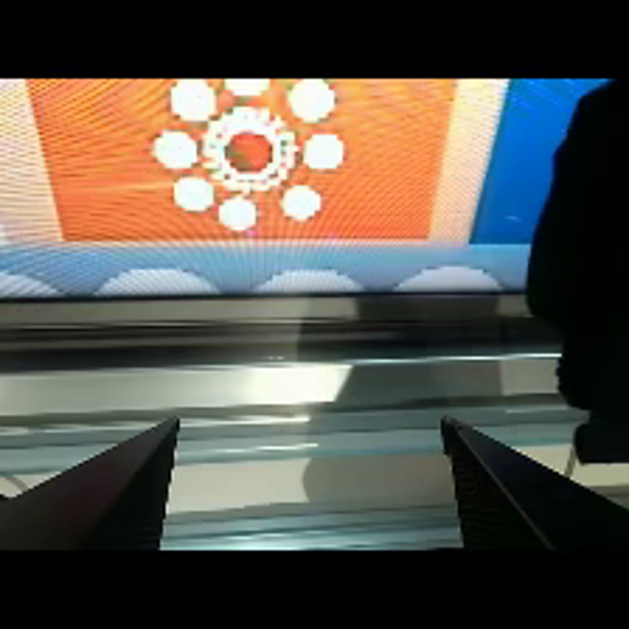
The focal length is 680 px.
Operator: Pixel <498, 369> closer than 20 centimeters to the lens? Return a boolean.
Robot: false
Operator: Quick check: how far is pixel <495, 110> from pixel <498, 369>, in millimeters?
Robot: 117
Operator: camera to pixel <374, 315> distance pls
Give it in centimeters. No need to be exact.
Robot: 27
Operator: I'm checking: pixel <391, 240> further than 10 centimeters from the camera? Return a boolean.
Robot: true
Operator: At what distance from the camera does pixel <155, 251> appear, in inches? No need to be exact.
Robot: 10
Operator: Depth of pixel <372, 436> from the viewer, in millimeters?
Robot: 306
